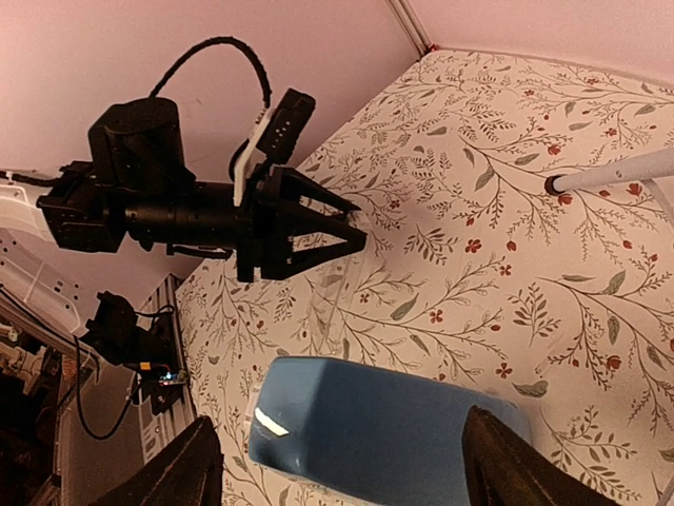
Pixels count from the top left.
Out of point (x=583, y=164) and the metronome @ (x=390, y=432), closest to the camera is the metronome @ (x=390, y=432).
Out of point (x=374, y=394) and point (x=270, y=322), closest to the camera is point (x=374, y=394).
Out of point (x=48, y=274) and point (x=142, y=42), closest to the camera is point (x=48, y=274).
Out of point (x=246, y=168) and point (x=369, y=349), closest to the camera is point (x=246, y=168).
